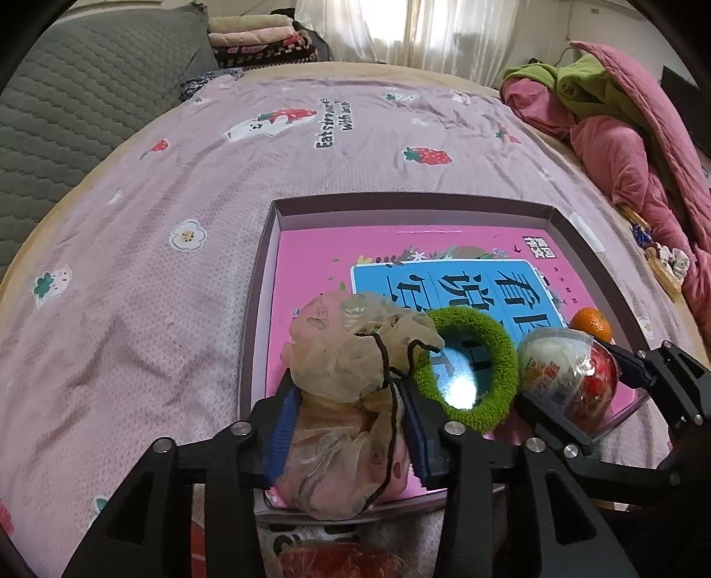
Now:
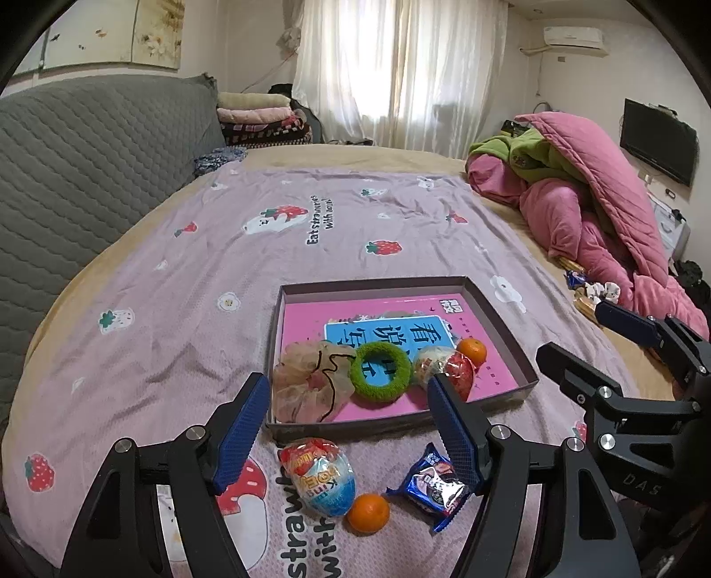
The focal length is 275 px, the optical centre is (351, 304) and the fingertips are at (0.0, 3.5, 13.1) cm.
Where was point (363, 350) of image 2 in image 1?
[436, 323]
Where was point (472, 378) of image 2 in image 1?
[614, 386]
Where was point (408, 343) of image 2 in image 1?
[497, 308]
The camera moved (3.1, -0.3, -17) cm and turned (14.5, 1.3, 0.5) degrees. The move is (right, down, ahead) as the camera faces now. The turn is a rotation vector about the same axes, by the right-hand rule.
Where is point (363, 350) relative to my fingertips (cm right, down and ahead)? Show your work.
Same point in image 1: (436, 323)
Lens distortion: small
Corrected for the turn = (436, 323) rotated by (-14.5, -1.3, -0.5) degrees = (434, 395)
Shift in x = 434 - 363 = 71 px
Pixels from centre = 434 - 351 = 83 px
Depth = (focal length * move right - pixels from centre * move ahead) / shift = (275 * 3.1 - 83 * (-17)) / 71 = (852.5 - (-1411)) / 71 = 2263.5 / 71 = 31.9 cm
Right of the camera = (x - centre x) * depth / focal length = (363 - 351) * 31.9 / 275 = 1.4 cm
Down from the camera = (y - centre y) * depth / focal length = (350 - 304) * 31.9 / 275 = 5.3 cm
From the fingertips = (right, down, depth) - fingertips = (1.4, 5.3, 31.9) - (0.0, 3.5, 13.1) = (1.4, 1.8, 18.8) cm
Would closing now pinch that exact spot? no
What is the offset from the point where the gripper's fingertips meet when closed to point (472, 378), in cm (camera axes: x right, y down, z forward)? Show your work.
Same point in image 1: (614, 386)
Lens distortion: too large to triangulate
Depth by eye: about 25.9 cm
Right of the camera: about 12.6 cm
Down from the camera: about 7.6 cm
From the fingertips = (right, down, depth) - fingertips = (12.6, 7.6, 25.9) - (0.0, 3.5, 13.1) = (12.6, 4.1, 12.8) cm
Would closing now pinch that exact spot? no
